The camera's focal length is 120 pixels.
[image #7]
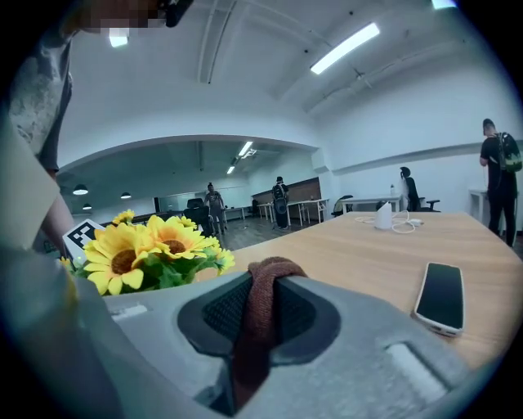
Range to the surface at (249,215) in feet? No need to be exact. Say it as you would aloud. nineteen feet
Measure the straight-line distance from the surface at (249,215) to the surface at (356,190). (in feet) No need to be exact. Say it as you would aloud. fourteen feet
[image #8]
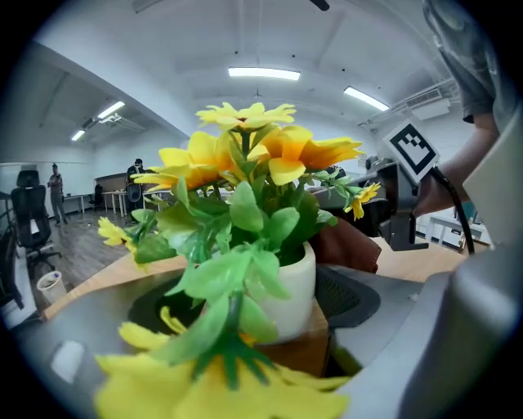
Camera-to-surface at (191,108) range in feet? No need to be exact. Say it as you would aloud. eight feet
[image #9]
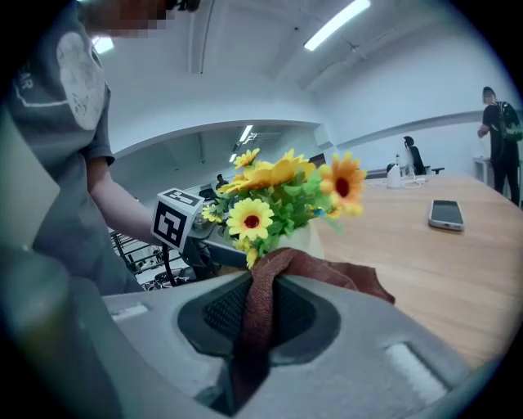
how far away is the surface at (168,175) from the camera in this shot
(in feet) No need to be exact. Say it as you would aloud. sixteen feet
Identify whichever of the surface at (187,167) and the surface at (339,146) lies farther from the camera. the surface at (187,167)
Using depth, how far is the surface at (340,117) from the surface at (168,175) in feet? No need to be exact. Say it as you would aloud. twenty-two feet
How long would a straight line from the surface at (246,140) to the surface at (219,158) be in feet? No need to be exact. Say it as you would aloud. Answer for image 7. twelve feet
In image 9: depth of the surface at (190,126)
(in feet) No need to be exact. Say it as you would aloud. five feet
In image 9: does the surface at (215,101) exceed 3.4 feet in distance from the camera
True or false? true
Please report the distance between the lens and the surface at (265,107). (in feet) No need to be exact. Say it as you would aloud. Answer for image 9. seven feet
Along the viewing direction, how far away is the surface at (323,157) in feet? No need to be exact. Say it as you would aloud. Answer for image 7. nine feet
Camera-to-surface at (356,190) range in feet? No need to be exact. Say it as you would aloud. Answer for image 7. eight feet
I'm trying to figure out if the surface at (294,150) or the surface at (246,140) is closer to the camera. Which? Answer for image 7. the surface at (246,140)
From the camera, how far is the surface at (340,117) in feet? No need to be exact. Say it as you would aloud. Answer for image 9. eight feet
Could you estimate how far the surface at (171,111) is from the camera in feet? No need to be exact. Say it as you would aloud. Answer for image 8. six feet
